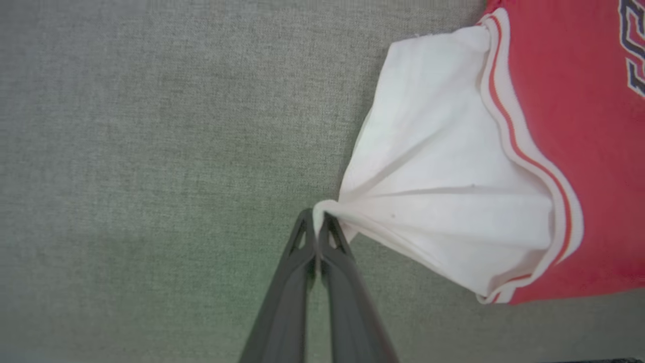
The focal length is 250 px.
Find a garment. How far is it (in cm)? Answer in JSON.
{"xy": [494, 185], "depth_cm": 11.9}
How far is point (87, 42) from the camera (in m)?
0.120
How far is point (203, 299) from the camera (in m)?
0.119
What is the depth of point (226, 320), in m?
0.120
